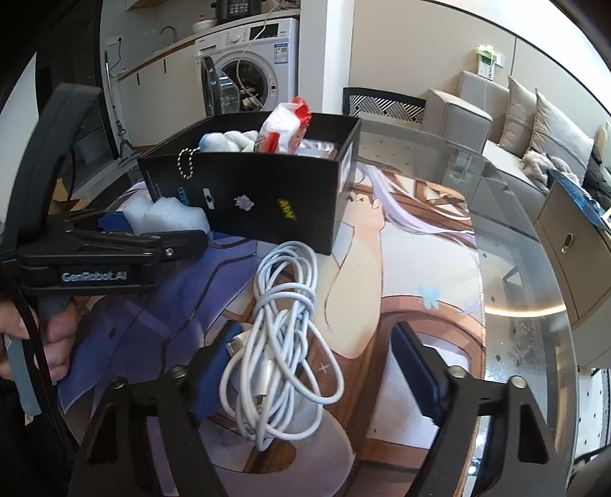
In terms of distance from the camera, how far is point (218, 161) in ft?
0.439

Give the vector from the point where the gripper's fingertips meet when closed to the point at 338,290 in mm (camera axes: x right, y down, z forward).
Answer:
(13, -20, 24)

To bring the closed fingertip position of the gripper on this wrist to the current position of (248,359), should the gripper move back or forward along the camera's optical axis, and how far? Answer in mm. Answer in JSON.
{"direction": "back", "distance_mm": 39}

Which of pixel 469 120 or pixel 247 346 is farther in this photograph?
pixel 469 120

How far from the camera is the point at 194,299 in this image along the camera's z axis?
144 mm

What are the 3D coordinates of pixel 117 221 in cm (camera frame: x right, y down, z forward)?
(-17.9, -3.9, 15.0)

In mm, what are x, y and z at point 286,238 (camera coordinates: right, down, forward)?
(-23, -19, 171)

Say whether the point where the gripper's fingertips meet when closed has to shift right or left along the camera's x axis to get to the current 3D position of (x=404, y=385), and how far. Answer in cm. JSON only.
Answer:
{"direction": "right", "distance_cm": 4.7}

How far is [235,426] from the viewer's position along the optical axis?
9.4 centimetres

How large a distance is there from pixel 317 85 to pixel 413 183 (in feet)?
3.177

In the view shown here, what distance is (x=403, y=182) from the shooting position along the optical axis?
0.253 metres

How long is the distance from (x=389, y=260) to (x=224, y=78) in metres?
1.058

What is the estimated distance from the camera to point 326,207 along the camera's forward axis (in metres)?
0.141

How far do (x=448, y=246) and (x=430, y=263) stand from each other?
34 mm

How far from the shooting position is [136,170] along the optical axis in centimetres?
31.5

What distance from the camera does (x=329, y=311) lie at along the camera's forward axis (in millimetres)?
142

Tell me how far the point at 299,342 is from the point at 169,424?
0.077m

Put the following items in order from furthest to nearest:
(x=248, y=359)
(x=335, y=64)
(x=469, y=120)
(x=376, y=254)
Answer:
(x=335, y=64), (x=469, y=120), (x=376, y=254), (x=248, y=359)

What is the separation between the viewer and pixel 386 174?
26.3cm

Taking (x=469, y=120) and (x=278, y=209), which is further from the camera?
(x=469, y=120)

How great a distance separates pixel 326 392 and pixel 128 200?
329mm

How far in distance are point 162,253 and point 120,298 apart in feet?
0.268

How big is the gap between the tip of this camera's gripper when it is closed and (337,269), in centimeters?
5.0

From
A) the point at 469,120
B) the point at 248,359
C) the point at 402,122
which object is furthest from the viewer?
the point at 402,122

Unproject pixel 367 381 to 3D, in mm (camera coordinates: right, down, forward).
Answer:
(27, 63, 113)

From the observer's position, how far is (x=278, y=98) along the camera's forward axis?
3.031ft

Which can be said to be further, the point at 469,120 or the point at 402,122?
the point at 402,122
